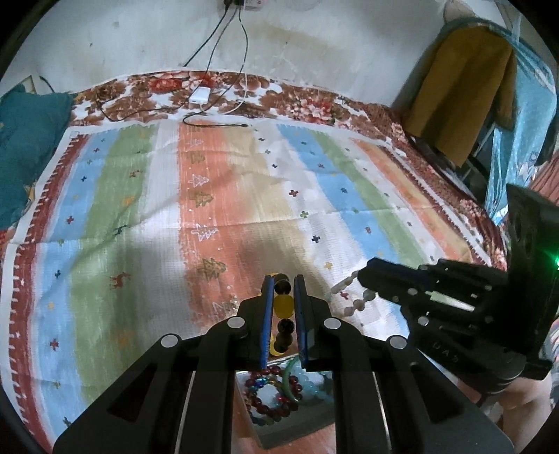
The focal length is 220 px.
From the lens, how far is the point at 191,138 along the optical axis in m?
0.471

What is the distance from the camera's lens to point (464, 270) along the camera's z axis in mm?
129

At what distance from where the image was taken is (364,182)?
1.914ft

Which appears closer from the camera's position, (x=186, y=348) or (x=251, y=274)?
(x=186, y=348)

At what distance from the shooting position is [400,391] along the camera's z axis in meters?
0.043

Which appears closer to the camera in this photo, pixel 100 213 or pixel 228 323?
pixel 228 323

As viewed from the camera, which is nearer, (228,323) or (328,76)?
(228,323)

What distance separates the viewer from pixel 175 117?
1.736ft

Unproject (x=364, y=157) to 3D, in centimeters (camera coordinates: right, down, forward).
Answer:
(30.0, -27.0, 72.1)

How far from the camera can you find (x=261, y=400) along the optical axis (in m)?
0.195

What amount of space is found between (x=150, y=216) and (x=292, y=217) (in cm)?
25.8

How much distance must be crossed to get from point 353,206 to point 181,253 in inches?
14.96

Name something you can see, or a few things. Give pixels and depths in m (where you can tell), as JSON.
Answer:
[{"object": "grey tray", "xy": [280, 433]}, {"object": "striped cloth", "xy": [245, 196], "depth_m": 0.404}]

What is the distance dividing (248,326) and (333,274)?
0.293 m

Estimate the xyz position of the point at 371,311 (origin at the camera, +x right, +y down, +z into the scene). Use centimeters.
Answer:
(14.6, 13.4, 31.9)

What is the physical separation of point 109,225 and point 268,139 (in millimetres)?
470

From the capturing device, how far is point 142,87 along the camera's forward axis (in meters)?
0.552

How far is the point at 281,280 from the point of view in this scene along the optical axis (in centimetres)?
12.3
